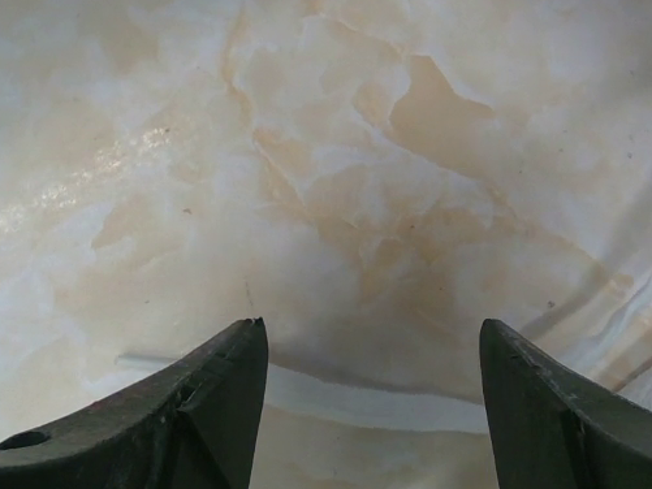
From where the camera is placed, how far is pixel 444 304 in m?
0.17

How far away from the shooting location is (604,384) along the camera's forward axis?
0.554 ft

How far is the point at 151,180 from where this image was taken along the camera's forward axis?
0.17m

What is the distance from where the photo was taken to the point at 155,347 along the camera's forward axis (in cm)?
16.7

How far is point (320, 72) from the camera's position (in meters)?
0.18

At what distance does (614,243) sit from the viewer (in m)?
0.17

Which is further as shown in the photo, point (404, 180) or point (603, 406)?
point (404, 180)

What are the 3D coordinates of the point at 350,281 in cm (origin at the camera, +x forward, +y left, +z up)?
(17.1, -0.8, -1.1)

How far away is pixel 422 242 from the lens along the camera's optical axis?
173 millimetres

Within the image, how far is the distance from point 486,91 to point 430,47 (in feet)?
0.07

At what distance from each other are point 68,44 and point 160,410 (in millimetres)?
133

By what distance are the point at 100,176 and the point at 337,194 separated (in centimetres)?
7.0

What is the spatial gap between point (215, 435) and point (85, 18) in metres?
0.14

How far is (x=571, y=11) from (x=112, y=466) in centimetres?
18.9

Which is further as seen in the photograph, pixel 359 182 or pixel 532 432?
pixel 359 182

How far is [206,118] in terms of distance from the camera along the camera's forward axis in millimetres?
175

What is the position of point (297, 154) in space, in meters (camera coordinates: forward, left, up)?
(0.175, 0.008, 0.028)

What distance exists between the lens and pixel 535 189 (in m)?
0.18

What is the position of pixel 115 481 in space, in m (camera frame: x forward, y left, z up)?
(0.070, 0.025, -0.029)

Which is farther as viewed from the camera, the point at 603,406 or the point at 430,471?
the point at 430,471

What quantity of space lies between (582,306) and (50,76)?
177 mm
